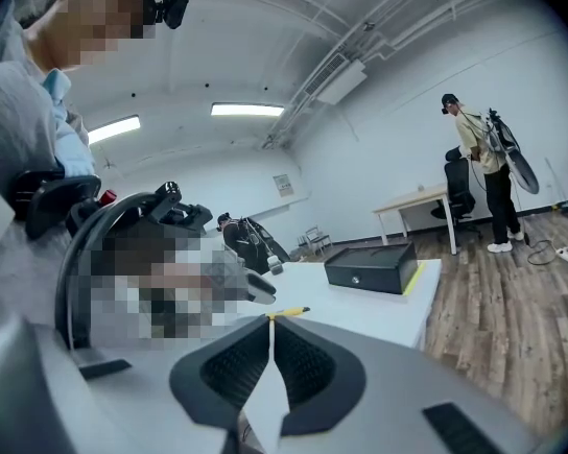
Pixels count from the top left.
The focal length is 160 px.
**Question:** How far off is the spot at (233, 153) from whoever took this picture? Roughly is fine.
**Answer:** 10 feet

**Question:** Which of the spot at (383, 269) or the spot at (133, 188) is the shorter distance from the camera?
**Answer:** The spot at (383, 269)

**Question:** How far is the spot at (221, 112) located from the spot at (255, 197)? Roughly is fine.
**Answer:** 6 feet

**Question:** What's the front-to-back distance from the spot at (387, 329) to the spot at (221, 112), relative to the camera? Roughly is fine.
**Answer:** 5 feet

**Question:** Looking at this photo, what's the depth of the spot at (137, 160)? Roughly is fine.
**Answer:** 6 feet

